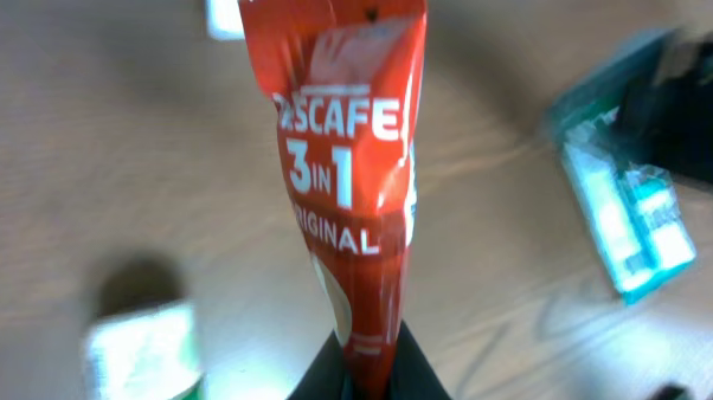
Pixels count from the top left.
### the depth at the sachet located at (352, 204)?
Estimated at 65 millimetres.

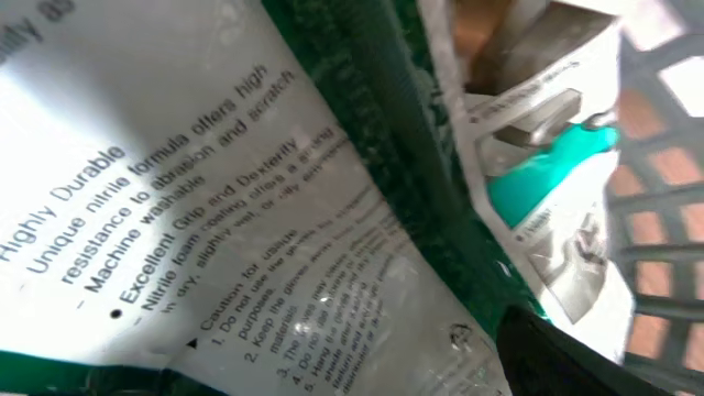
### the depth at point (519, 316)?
Estimated at 86 millimetres.

